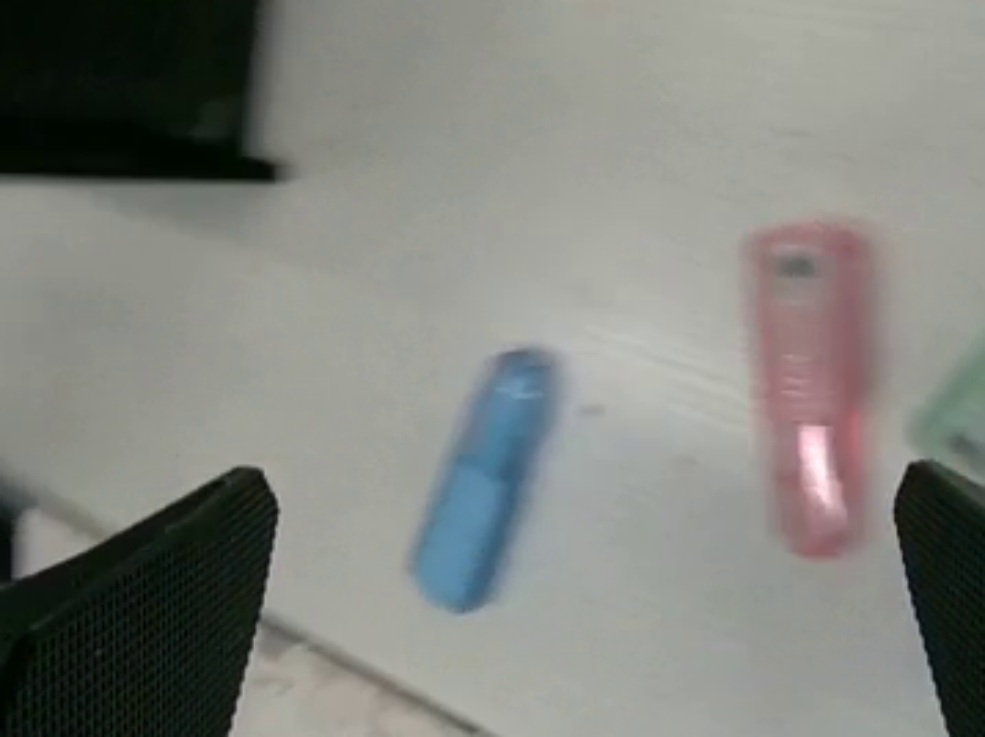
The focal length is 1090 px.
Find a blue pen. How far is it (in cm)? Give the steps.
Position in the image: (482, 485)
Endpoints: (440, 607), (530, 350)
Apparent span = √((530 − 440)² + (607 − 350)²) = 272 px
Real span ≈ 8.4 cm
Depth = focal length × real span ÷ apparent span = 1090 × 8.4 ÷ 272 = 33.7 cm
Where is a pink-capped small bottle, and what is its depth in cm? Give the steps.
Position in the image: (807, 268)
Endpoints: (807, 224), (807, 554)
Apparent span = 554 − 224 = 330 px
Real span ≈ 8.5 cm
Depth = focal length × real span ÷ apparent span = 1090 × 8.5 ÷ 330 = 28.1 cm
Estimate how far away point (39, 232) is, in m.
0.424
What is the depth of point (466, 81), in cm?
32.1
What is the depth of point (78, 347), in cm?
41.8
